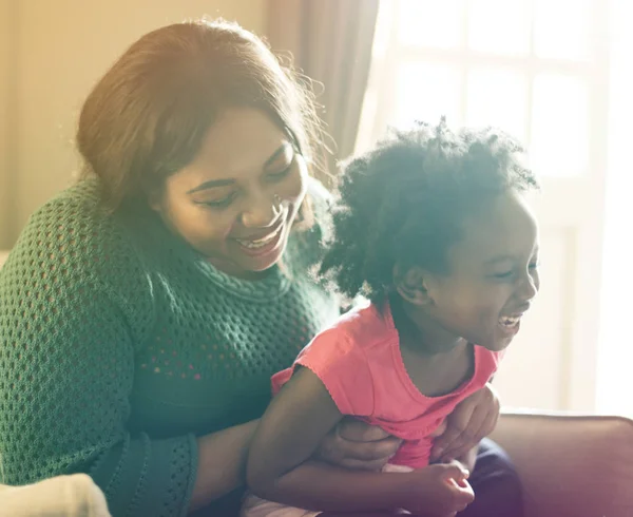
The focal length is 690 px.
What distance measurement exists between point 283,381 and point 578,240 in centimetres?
176

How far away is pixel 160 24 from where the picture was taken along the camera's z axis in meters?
2.08

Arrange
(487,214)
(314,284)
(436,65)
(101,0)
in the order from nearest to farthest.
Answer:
(487,214), (314,284), (101,0), (436,65)

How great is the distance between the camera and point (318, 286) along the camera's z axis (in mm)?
1278

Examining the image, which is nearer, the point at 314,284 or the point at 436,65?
the point at 314,284

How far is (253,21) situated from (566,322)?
1532 millimetres

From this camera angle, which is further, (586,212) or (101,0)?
(586,212)

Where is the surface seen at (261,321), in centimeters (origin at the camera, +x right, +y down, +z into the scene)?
(-9, 10, 114)

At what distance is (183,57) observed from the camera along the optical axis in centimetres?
100

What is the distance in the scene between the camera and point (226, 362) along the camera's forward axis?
106 centimetres

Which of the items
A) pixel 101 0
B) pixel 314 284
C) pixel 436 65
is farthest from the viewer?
pixel 436 65

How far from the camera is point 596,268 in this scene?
251 centimetres

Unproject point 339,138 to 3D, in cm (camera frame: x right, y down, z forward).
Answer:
(7, -35, 200)

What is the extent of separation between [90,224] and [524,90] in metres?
1.93

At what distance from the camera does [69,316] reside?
3.02ft

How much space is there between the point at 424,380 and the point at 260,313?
29 centimetres

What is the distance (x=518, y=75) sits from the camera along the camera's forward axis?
2.48 metres

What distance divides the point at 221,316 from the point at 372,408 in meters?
0.28

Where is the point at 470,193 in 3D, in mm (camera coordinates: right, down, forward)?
(206, -87, 926)

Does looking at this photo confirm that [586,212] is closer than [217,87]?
No

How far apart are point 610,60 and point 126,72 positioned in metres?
2.02

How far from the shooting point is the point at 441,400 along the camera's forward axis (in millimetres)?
1046

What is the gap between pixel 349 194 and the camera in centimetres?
101
